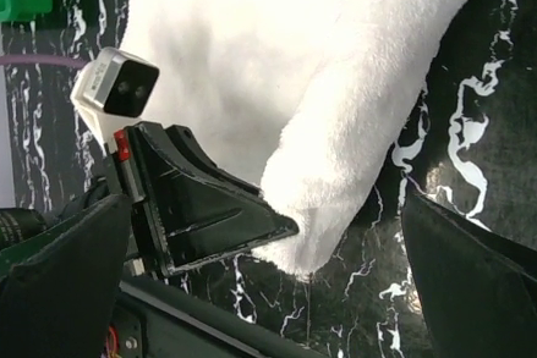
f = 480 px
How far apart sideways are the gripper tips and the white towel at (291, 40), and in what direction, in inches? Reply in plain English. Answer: Taken left-right from the claw, the white towel at (291, 40) is located 0.7 inches right.
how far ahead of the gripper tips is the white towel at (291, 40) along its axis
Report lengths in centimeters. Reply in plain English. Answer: Moving straight along its axis, the tool tip reaches the level of the white towel at (291, 40) after 19.5 centimeters.
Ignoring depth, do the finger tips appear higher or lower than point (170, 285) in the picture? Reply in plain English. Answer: The finger tips are higher in the picture.
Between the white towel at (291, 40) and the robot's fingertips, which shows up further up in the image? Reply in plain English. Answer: The white towel at (291, 40) is further up in the image.
